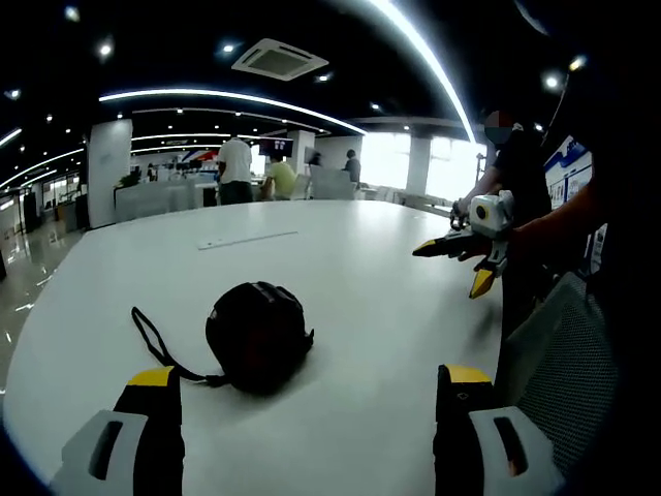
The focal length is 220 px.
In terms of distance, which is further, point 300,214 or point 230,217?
point 300,214

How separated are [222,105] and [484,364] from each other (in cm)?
549.5

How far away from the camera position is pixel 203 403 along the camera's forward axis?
0.468ft

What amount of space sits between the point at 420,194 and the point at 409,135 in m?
1.628

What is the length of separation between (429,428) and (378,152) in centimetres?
632.5

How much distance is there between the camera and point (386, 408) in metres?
0.158

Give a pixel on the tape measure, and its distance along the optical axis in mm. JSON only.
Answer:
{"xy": [259, 335], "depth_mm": 154}

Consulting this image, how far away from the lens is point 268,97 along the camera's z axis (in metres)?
3.635

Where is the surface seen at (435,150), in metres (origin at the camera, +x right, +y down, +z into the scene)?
(2.846, -2.718, 4.260)

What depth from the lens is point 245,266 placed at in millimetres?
403

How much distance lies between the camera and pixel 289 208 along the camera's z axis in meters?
1.036

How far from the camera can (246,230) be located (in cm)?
62.4

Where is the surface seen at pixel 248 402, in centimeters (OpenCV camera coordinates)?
(-6.0, 12.1, 15.5)

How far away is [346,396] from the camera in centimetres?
17.2

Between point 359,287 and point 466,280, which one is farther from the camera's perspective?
point 466,280

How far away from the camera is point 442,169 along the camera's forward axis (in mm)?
4268

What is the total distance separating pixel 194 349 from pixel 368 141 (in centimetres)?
660.7

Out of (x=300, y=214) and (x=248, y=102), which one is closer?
(x=300, y=214)
